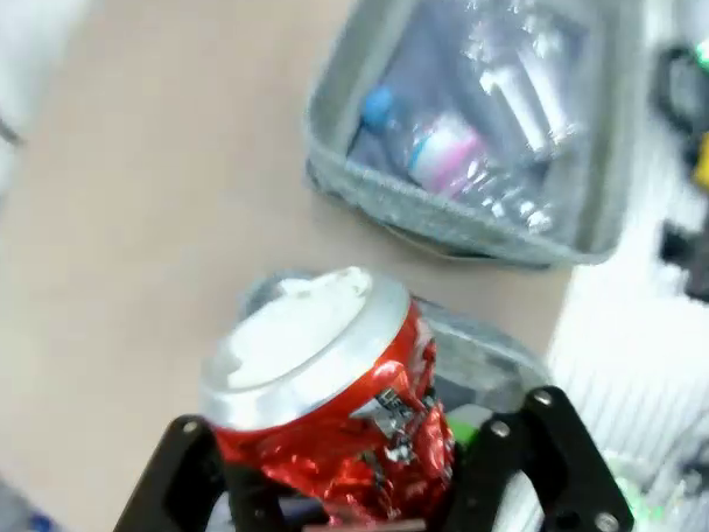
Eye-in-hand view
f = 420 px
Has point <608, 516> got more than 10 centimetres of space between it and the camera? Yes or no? No.
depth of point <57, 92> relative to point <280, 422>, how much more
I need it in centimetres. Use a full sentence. Point <57, 92> is farther from the camera than point <280, 422> by 29.1 centimetres.
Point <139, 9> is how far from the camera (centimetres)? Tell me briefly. Point <139, 9> appears at a camera distance of 37.5 centimetres.
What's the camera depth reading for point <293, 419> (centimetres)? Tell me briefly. The image puts point <293, 419> at a depth of 8.7 centimetres.
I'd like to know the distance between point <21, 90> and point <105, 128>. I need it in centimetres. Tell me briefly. The distance of point <21, 90> from point <105, 128> is about 18.0 centimetres.
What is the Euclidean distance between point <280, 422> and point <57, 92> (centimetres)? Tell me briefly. Between point <280, 422> and point <57, 92>, the distance is 50.0 centimetres.
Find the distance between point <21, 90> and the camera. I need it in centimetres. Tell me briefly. By my estimate, point <21, 90> is 38.0 centimetres from the camera.
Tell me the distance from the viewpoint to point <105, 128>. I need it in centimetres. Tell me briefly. The camera's distance to point <105, 128> comes out to 37.0 centimetres.
